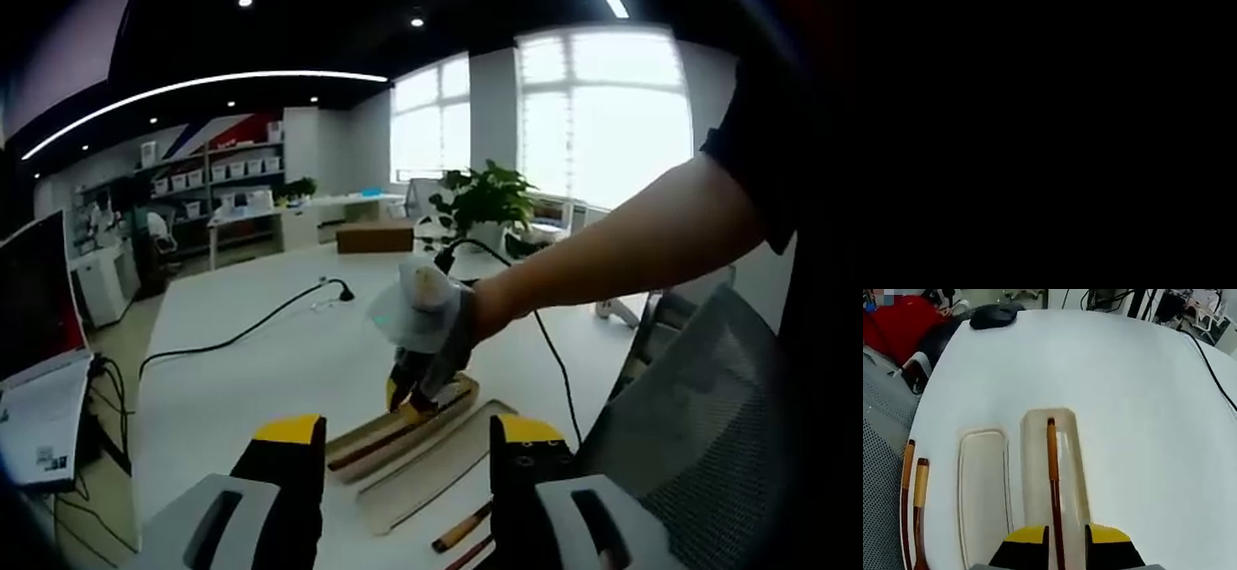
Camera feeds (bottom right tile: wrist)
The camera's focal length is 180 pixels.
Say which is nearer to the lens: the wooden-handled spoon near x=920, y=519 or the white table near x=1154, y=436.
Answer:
wooden-handled spoon
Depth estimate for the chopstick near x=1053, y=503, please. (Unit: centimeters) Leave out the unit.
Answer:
14.6
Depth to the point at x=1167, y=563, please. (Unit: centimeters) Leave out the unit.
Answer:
11.3
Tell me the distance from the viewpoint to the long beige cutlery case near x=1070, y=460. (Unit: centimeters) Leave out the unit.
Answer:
16.3
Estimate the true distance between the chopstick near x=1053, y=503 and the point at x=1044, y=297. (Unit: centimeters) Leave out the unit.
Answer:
287.8
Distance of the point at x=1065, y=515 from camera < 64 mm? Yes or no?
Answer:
no
